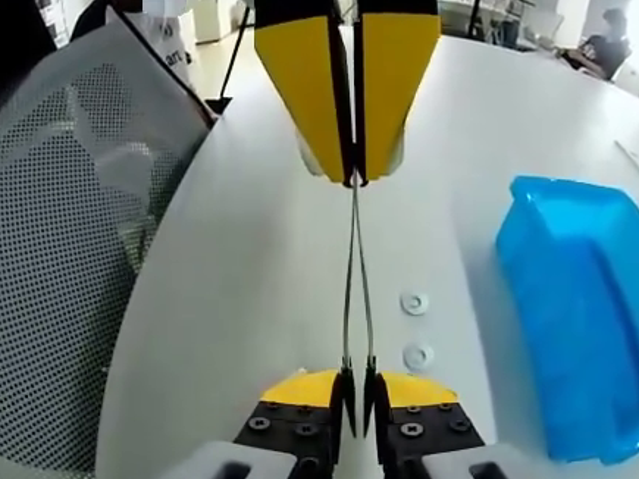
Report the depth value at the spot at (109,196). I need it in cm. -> 19.7 centimeters
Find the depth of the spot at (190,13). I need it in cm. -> 274.5 centimeters
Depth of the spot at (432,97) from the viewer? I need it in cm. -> 34.1 centimeters
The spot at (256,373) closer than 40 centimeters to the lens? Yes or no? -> yes
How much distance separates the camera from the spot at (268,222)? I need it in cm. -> 21.2 centimeters
